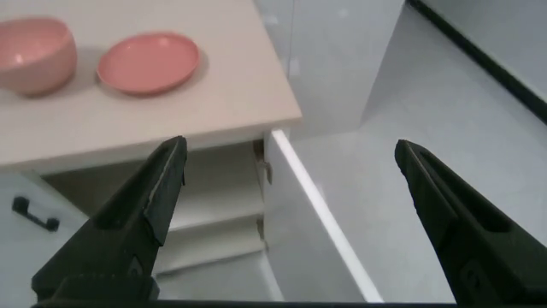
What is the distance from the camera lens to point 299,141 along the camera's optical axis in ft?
4.514

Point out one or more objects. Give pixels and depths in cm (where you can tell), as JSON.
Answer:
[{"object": "bowl", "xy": [32, 52]}, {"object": "white cabinet door", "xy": [320, 217], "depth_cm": 37.1}]

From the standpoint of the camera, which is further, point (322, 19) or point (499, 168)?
point (499, 168)

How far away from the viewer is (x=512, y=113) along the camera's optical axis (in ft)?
4.976

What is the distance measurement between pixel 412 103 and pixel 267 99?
1325mm

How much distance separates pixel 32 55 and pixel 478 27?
2.074 m

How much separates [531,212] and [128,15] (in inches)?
64.98

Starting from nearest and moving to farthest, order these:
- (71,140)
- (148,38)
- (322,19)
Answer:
(71,140) < (148,38) < (322,19)

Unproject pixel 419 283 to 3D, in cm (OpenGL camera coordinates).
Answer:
(55.8, -49.6, -104.2)

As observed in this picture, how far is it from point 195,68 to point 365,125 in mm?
1129

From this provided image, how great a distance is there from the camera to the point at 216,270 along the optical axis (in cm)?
102.1

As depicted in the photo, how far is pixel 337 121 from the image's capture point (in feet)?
4.693

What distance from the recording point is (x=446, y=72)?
5.480 feet

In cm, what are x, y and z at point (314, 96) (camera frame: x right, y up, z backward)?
(19.8, 24.5, -125.3)

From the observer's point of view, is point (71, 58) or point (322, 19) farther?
point (322, 19)

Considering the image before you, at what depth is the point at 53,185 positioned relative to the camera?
51.8 cm

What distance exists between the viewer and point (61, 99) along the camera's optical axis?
0.436 metres

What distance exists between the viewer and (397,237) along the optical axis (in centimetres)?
113.1
